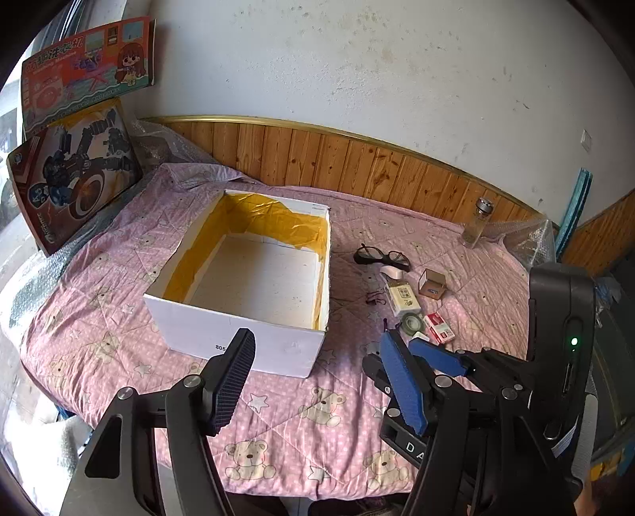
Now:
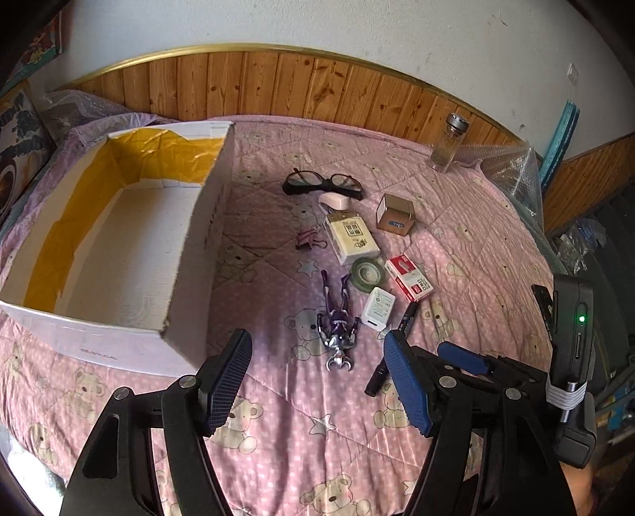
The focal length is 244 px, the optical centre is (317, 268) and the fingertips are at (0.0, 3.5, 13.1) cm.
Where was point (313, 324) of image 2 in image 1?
[378, 351]
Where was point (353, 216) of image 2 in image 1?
[404, 284]
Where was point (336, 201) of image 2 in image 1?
[393, 273]
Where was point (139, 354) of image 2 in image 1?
[282, 350]
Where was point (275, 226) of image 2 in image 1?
[351, 286]
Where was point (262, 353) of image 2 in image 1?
[347, 364]
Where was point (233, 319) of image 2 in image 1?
[326, 343]
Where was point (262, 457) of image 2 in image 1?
[343, 429]
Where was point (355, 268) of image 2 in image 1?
[404, 319]
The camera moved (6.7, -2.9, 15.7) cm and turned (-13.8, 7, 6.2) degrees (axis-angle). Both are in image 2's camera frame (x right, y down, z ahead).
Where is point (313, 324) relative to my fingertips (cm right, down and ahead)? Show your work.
In image 1: (378, 351)
Lens distortion: too large to triangulate
Depth: about 27.1 cm
Right of the camera = (x - centre x) * depth / focal length = (313 - 317) * 27.1 / 244 = -0.4 cm
Down from the camera = (y - centre y) * depth / focal length = (324 - 268) * 27.1 / 244 = 6.2 cm
From the fingertips = (right, down, depth) - fingertips = (-0.4, 6.2, 27.1) - (0.0, 3.5, 13.1) = (-0.4, 2.7, 14.0) cm
Between the fingers? no
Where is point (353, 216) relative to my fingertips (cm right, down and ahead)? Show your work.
In image 1: (404, 284)
Lens distortion: too large to triangulate
Depth: about 35.3 cm
Right of the camera: about 5.3 cm
Down from the camera: about -7.8 cm
From the fingertips = (right, down, depth) - fingertips = (5.3, -7.8, 35.3) - (0.0, 3.5, 13.1) = (5.3, -11.3, 22.2) cm
Between the fingers? no
